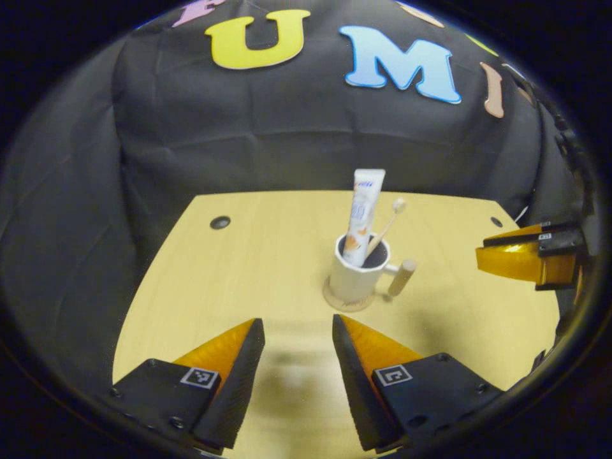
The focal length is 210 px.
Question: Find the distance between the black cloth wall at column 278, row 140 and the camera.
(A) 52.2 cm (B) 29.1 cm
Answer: (A)

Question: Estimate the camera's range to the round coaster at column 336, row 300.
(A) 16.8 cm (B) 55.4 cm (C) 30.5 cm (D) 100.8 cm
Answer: (C)

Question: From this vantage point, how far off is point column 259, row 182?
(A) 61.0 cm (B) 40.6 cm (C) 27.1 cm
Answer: (A)

